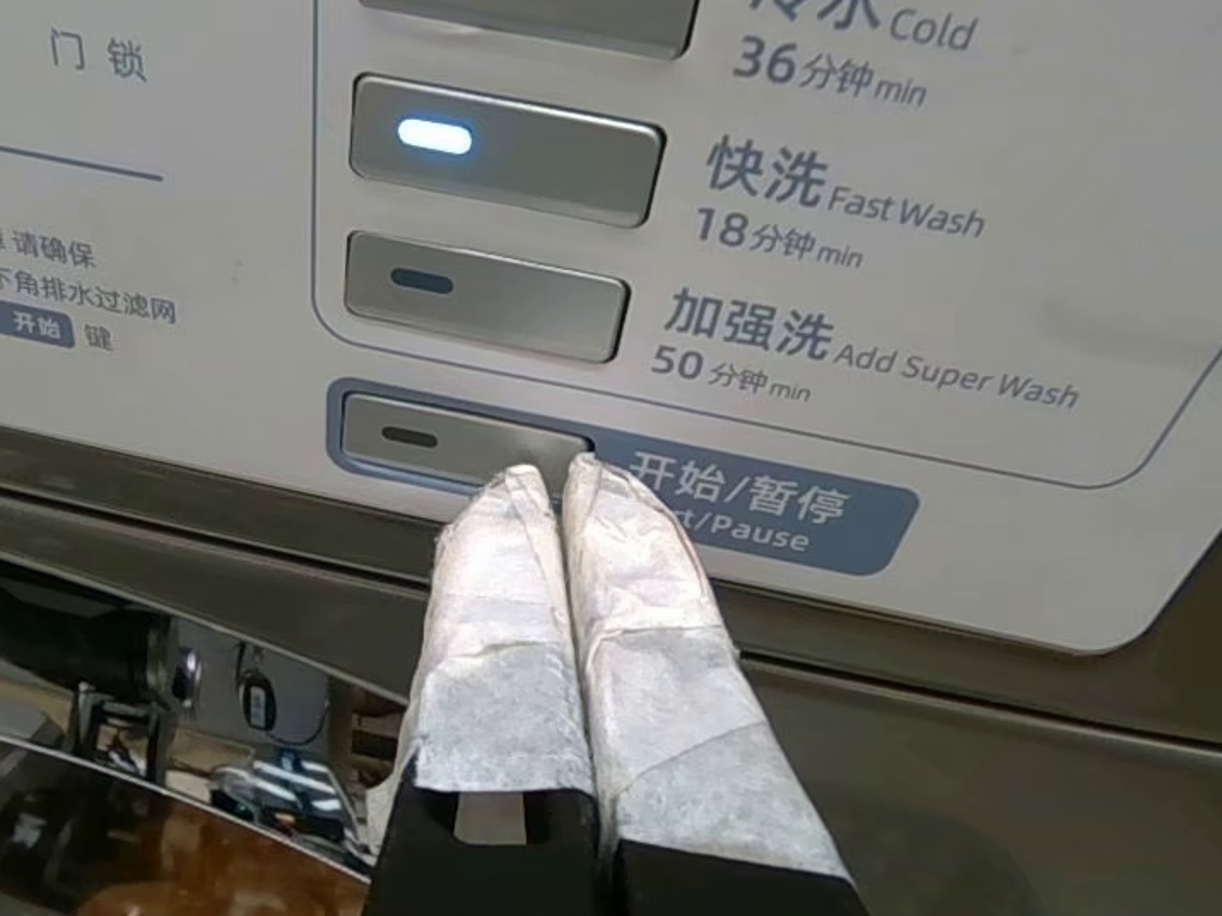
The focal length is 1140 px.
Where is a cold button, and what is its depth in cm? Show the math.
Position in the image: (534, 156)
Edge pixels: (352, 121), (654, 179)
Apparent size = sqrt((654 - 352)^2 + (179 - 121)^2) = 308 px
Actual size: about 2.8 cm
Depth = focal length * actual size / apparent size = 1140 * 2.8 / 308 = 10.4 cm
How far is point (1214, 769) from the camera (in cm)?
14.4
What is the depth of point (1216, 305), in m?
0.101
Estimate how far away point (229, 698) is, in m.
0.188
